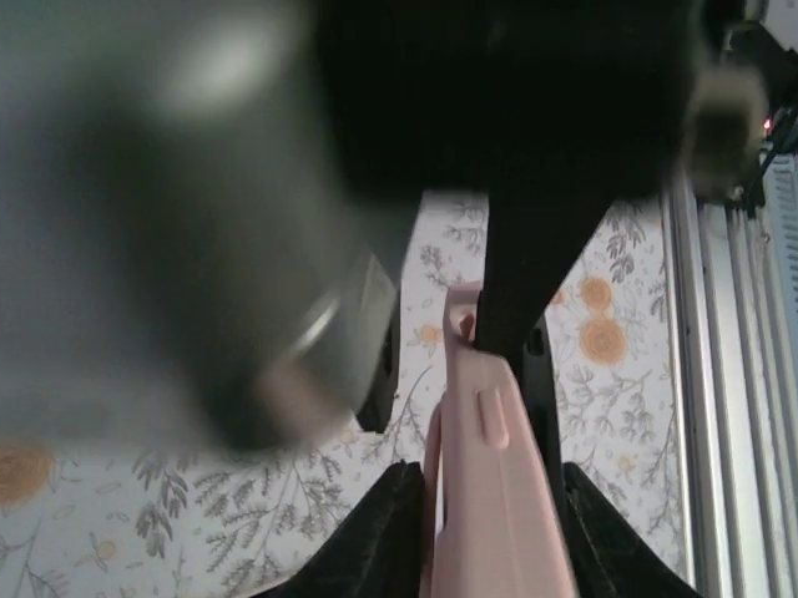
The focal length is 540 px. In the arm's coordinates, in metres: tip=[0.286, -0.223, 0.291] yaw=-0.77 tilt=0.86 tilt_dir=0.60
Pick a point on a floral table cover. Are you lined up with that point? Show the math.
Floral table cover: at (79, 523)
Going straight down, the gripper lands at: (482, 492)
Offset right in the image ≈ -0.180 m
Offset up in the image ≈ -0.004 m
Image right, in the arm's axes = (cos(yaw), sin(yaw)) = (cos(-0.77), sin(-0.77)) = (0.718, -0.696)
Image up, in the arm's axes = (-sin(yaw), cos(yaw)) = (0.696, 0.718)
Move = offset right × image right + offset up × image up = -0.180 × (0.718, -0.696) + (-0.004) × (0.696, 0.718) = (-0.132, 0.122) m
New position = tip + move = (0.286, -0.223) + (-0.132, 0.122) = (0.154, -0.101) m
Distance to move = √((-0.132)² + 0.122²) = 0.180 m
Lined up (within 0.02 m)? 0.180 ≥ 0.02, so no
